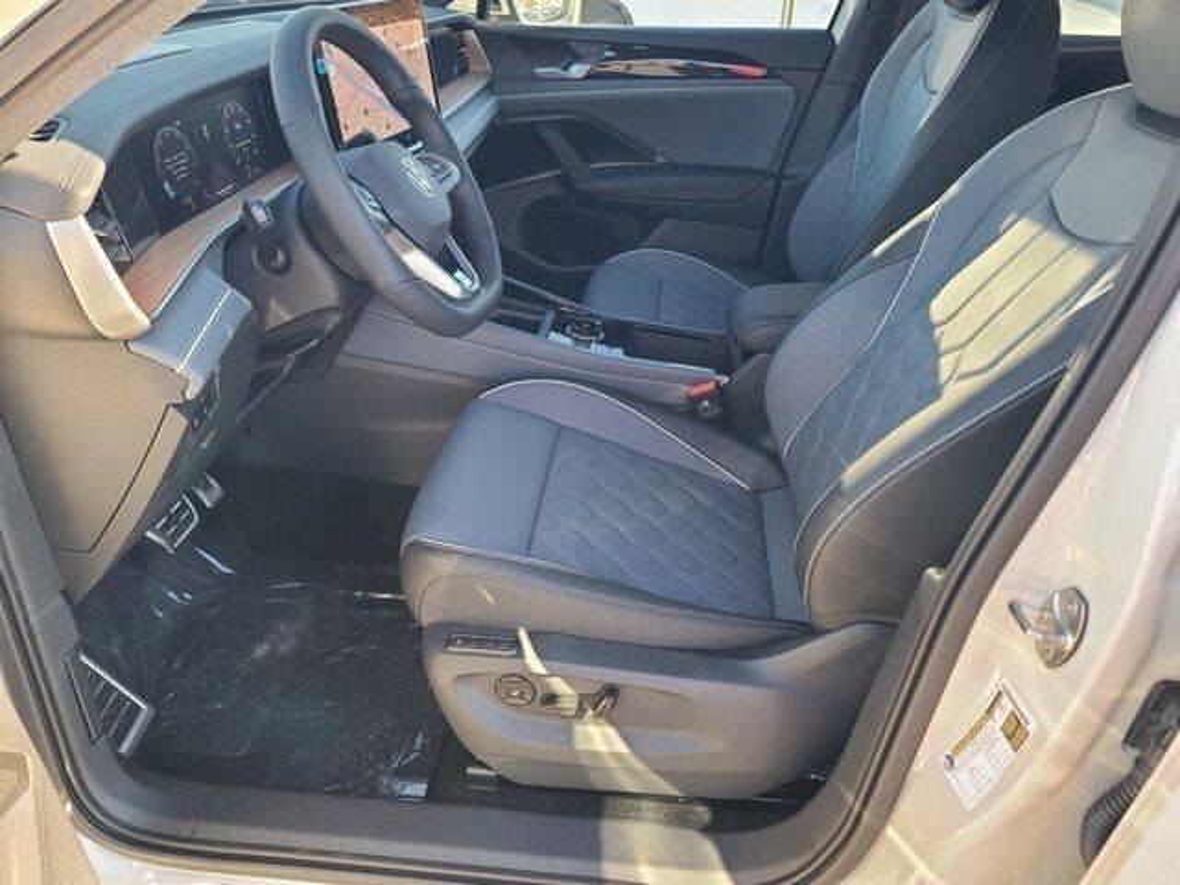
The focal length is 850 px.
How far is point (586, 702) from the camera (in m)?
0.92
